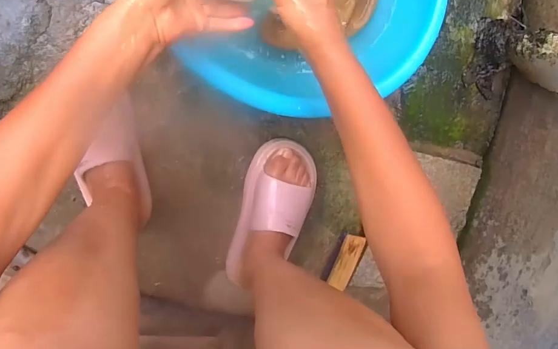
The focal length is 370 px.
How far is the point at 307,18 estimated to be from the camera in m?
0.276

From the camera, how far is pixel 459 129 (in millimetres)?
648

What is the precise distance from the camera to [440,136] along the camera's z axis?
65.0cm

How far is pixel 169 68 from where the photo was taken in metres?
0.491

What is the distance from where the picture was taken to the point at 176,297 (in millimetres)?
582

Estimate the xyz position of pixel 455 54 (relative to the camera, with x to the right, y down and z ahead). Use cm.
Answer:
(32.7, -19.5, 58.9)

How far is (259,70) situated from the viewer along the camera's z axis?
1.427ft

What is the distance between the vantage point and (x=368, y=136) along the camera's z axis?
0.310 metres

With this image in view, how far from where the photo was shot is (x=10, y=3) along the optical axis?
0.350 meters

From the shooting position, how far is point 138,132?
502mm

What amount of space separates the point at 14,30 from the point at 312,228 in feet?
1.864

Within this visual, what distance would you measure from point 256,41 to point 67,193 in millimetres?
352

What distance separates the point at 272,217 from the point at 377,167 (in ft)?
0.793

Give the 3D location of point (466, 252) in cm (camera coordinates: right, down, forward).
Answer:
(40.3, 16.8, 70.5)

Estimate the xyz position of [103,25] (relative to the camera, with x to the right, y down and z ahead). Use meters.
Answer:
(-0.123, -0.107, 0.231)
